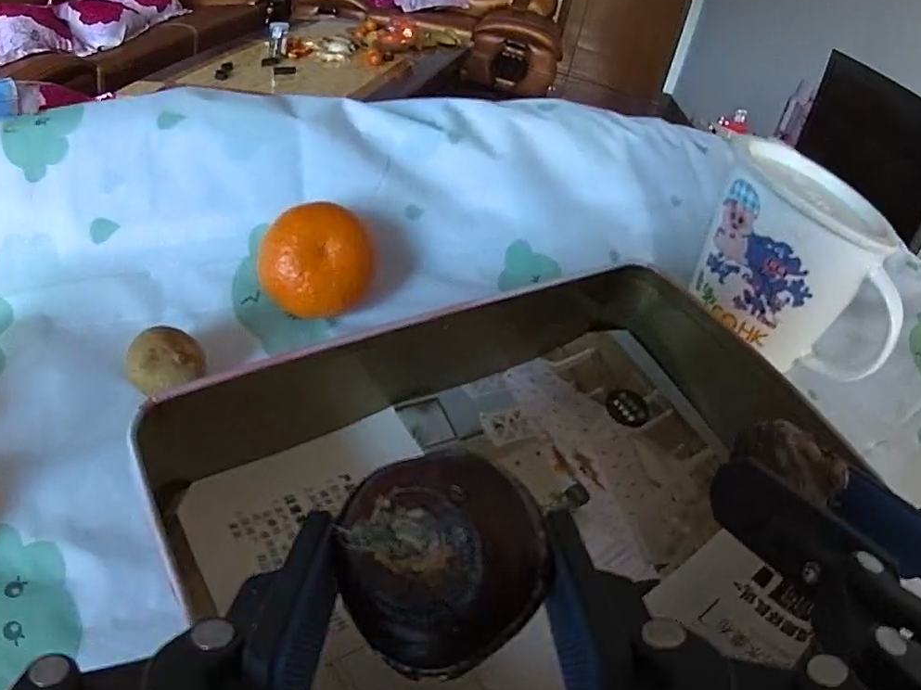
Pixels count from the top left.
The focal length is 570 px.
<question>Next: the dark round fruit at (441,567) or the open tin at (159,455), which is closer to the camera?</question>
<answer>dark round fruit</answer>
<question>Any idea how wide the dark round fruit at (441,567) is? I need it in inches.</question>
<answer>1.6</answer>
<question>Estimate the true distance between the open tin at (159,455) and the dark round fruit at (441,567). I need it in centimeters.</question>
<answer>9.0</answer>
